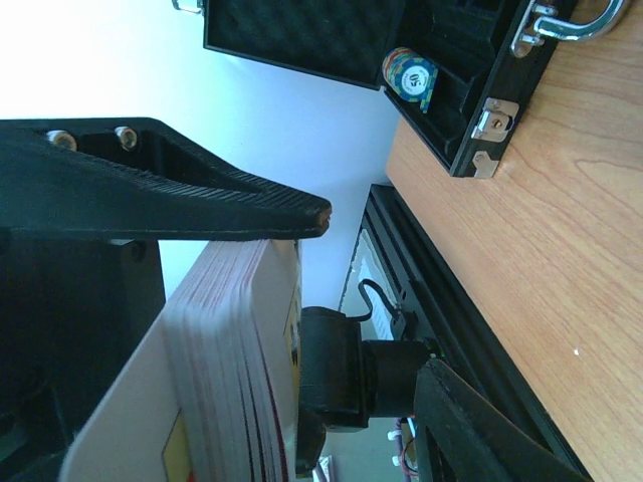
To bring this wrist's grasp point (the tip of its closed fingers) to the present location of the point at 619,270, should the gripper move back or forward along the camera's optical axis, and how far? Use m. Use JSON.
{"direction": "forward", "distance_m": 0.090}

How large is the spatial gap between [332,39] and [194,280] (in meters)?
0.43

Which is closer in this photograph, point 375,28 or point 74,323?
point 74,323

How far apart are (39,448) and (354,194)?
501mm

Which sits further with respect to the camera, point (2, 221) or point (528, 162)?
point (528, 162)

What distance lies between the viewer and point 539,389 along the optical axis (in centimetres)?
22.6

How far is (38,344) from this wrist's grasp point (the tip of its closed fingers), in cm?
7.6

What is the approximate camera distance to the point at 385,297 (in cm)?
41.0

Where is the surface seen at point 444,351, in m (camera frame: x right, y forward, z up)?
(0.099, 0.317, -0.090)

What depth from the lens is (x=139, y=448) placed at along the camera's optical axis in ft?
0.17

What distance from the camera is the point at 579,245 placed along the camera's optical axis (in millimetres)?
209

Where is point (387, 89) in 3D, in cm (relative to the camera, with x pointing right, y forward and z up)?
(7.0, 42.2, 16.2)

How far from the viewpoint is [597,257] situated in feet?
0.65

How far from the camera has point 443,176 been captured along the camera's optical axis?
0.36 metres

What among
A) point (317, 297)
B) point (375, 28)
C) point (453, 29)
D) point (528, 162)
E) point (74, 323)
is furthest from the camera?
point (317, 297)

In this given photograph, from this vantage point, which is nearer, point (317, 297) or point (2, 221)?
point (2, 221)

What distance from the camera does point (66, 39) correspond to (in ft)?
1.44

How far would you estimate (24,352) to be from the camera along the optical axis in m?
0.10

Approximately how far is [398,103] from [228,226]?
0.35m

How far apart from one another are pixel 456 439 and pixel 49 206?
0.291 ft

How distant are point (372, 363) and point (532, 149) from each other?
0.19 meters

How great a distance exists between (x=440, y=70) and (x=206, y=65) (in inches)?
10.84

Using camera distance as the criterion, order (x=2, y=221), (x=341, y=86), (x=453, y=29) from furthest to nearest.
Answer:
1. (x=341, y=86)
2. (x=453, y=29)
3. (x=2, y=221)

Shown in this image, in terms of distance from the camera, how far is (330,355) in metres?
0.29

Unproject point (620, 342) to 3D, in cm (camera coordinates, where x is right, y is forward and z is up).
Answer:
(13.9, 18.2, -4.8)

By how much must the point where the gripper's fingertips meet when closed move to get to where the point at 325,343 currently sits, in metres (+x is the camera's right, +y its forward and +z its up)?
(0.001, 0.200, -0.044)

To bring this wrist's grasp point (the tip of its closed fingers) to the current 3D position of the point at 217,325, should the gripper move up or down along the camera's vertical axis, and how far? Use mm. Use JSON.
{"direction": "up", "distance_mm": 22}
